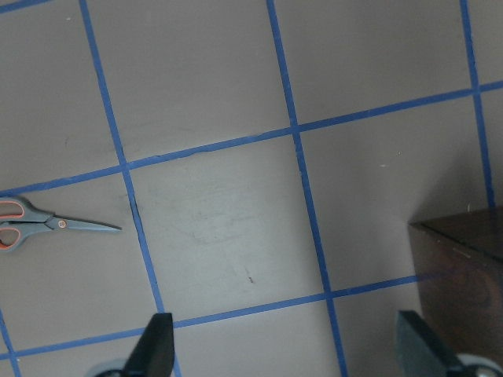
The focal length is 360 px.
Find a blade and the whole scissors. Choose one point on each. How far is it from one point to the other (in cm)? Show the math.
Blade: at (56, 223), depth ~ 51.7 cm
Whole scissors: at (21, 220), depth ~ 51.2 cm
Gap in the image plane ~ 4.8 cm
Depth gap = 51.7 - 51.2 = 0.5 cm
Distance = sqrt(gap in the image plane**2 + depth gap**2) = sqrt(4.8**2 + 0.5**2) = 4.8 cm
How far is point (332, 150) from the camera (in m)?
0.494
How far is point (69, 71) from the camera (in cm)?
49.4
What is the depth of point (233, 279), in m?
0.521
